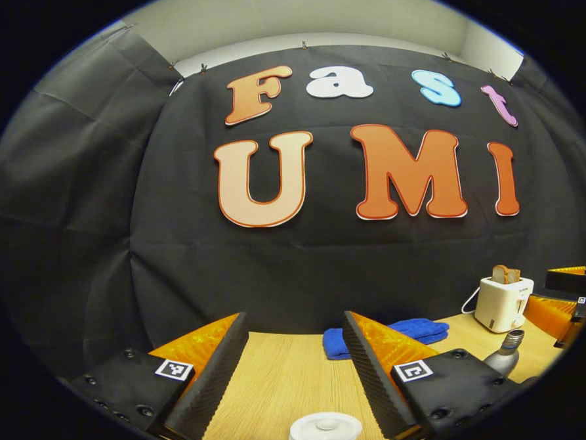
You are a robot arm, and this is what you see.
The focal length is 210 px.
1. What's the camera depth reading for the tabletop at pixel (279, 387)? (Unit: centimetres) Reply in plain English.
The range from the camera to the tabletop at pixel (279, 387) is 29.3 centimetres.
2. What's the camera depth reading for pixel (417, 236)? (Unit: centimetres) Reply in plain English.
The range from the camera to pixel (417, 236) is 51.6 centimetres.
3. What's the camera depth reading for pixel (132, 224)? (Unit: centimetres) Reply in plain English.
The range from the camera to pixel (132, 224) is 59.9 centimetres.
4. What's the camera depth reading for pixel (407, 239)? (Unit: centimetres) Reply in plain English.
The range from the camera to pixel (407, 239) is 52.6 centimetres.
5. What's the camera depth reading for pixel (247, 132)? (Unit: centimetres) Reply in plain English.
The range from the camera to pixel (247, 132) is 64.7 centimetres.
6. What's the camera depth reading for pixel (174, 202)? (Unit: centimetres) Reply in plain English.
The range from the camera to pixel (174, 202) is 64.4 centimetres.
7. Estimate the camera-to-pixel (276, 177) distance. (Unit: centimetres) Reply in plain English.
The range from the camera to pixel (276, 177) is 62.9 centimetres.
